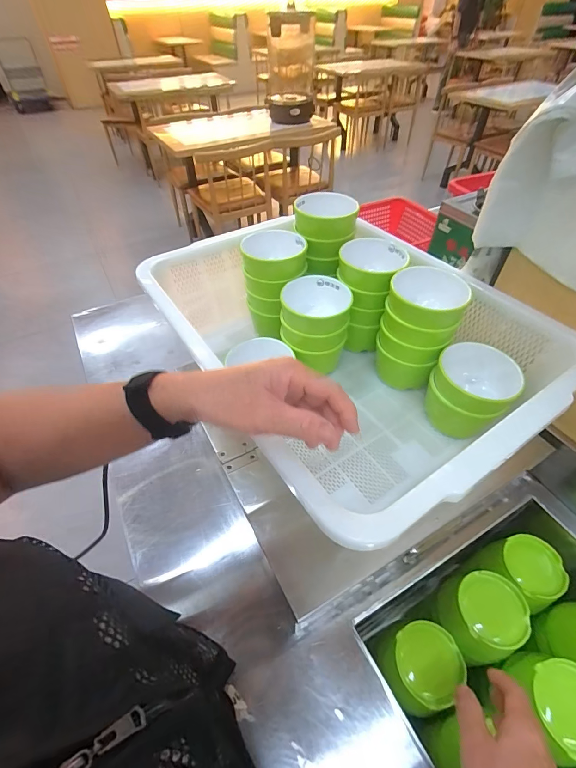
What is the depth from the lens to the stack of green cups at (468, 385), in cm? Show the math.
Edges: (426, 390), (523, 390)
Actual size across the view ≈ 14.1 cm
Size in the image = 523 - 426 = 97 px
Focal length ≈ 360 px
Depth = focal length * actual size / size in the image = 360 * 14.1 / 97 = 52.3 cm
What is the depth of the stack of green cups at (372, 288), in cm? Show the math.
Edges: (390, 241), (345, 349)
Actual size across the view ≈ 20.1 cm
Size in the image = sqrt((390 - 345)^2 + (349 - 241)^2) = 117 px
Depth = focal length * actual size / size in the image = 360 * 20.1 / 117 = 61.8 cm
